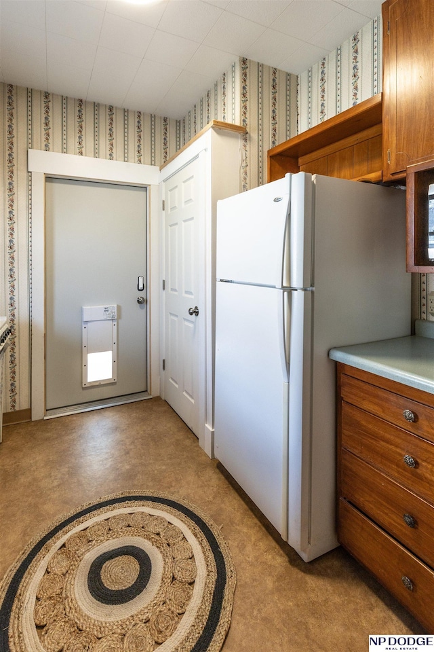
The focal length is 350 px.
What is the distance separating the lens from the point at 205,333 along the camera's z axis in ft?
7.70

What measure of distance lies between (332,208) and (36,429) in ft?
8.54

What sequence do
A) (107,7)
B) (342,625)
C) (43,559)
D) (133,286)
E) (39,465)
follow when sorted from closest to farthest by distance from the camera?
(342,625) < (43,559) < (107,7) < (39,465) < (133,286)

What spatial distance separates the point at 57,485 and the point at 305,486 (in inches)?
56.3

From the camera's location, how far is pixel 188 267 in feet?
8.50

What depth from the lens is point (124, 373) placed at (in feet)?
10.6

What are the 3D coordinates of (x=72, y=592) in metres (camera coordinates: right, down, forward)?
(-0.56, 1.03, 1.35)

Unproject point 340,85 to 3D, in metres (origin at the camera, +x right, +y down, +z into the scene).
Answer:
(0.74, -1.44, 2.08)

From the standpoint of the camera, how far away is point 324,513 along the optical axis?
1480 mm

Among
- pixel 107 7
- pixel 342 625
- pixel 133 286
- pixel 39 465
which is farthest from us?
pixel 133 286

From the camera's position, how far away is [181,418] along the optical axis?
2883 millimetres

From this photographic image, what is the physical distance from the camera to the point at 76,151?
2.81 metres

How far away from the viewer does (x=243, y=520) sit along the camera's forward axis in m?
1.73

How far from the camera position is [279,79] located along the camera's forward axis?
2.34m

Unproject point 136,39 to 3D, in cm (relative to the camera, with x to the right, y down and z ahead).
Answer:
(-47, -167, 203)

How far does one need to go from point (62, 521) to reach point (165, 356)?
1649 millimetres

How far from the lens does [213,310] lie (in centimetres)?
226

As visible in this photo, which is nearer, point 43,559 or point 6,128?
point 43,559

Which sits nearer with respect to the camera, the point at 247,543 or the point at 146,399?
the point at 247,543

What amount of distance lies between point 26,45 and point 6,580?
2816mm

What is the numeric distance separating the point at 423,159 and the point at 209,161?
4.03 ft

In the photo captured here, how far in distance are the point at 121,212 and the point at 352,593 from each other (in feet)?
9.83

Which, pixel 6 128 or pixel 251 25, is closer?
pixel 251 25
